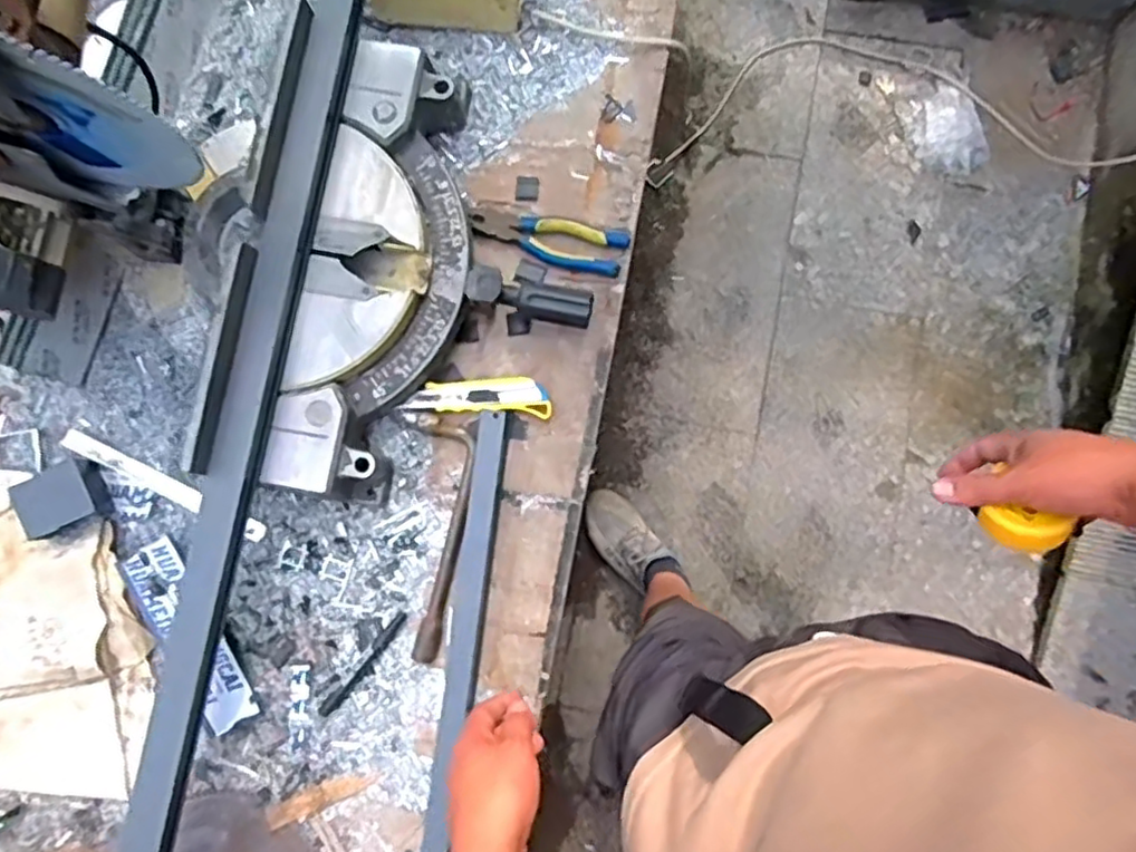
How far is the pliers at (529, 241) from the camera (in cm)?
80.9
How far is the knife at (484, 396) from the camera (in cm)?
78.8
